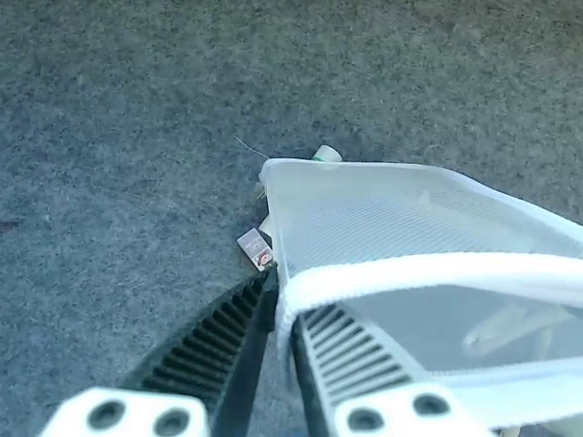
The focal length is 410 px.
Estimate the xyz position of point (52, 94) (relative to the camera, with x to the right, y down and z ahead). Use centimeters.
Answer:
(-18.2, -9.3, 31.4)

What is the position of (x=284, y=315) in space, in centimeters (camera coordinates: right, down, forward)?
(-0.2, 2.8, 11.4)

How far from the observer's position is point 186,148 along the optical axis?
315 millimetres

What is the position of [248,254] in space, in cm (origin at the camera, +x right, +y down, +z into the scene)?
(-3.2, 2.8, 29.9)

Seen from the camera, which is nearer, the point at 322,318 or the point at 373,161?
the point at 322,318

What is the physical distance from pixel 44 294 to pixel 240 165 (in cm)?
16.6

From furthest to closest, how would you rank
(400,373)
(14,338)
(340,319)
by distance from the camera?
(14,338), (340,319), (400,373)

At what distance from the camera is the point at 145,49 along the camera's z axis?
326 mm

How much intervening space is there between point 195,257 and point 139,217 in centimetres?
5.1

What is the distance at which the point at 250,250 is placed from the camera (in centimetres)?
29.9

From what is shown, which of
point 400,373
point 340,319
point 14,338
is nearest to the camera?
point 400,373

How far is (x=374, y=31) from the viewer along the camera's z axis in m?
0.34

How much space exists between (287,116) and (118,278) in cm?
17.5

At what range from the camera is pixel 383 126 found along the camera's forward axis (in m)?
0.33

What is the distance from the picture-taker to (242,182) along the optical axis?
1.032 feet

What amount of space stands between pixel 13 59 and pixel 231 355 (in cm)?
33.4

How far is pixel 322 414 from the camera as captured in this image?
0.08m

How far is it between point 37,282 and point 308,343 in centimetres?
26.4

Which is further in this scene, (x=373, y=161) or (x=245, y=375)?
(x=373, y=161)

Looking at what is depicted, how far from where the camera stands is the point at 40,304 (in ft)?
0.95

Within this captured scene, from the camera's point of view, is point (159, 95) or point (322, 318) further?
point (159, 95)

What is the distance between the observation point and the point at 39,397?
278 mm

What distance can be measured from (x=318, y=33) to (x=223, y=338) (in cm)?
30.2
